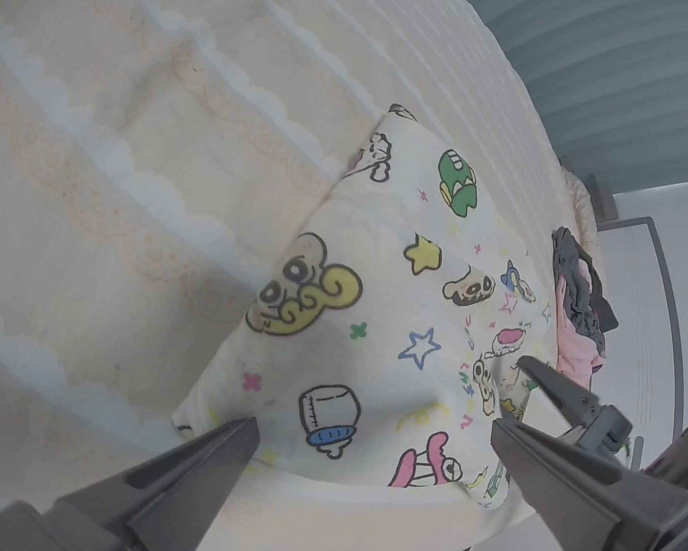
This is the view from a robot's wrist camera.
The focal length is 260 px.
Input: How far away does the spot at pixel column 258, row 503 sit from the point where this was shot?
Output: Approx. 84 millimetres
Input: How far is the spot at pixel column 533, row 122 beyond the spot at pixel column 407, row 481 as seen from the camera?
Output: Approx. 566 millimetres
Input: please estimate depth for the spot at pixel column 202, row 310
Output: Approx. 92 millimetres
Input: how far away is the spot at pixel column 536, row 376 from the camera in this shot
Output: Approx. 152 millimetres
Input: At what distance from the camera does the spot at pixel column 312, row 83 appear?
Output: Approx. 141 millimetres
